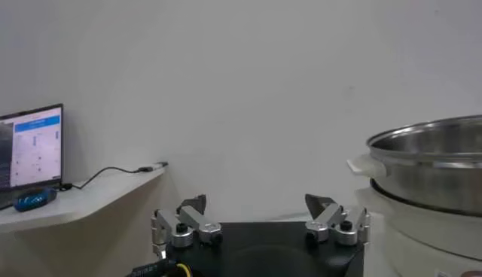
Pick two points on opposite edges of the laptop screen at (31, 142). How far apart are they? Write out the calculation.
True span ≈ 23.1 cm
Edge pixels: (31, 110), (31, 184)
Span in the image = 184 - 110 = 74 px
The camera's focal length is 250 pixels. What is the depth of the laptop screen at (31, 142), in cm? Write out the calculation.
Distance from the camera = focal length * true span / span in the image = 250 * 23.1 / 74 = 78.0 cm
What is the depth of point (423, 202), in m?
0.31
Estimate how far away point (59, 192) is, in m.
0.61
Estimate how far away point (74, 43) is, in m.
0.73
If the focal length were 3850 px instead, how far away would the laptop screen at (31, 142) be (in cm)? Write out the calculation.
Distance from the camera = focal length * true span / span in the image = 3850 * 23.1 / 74 = 1201.8 cm
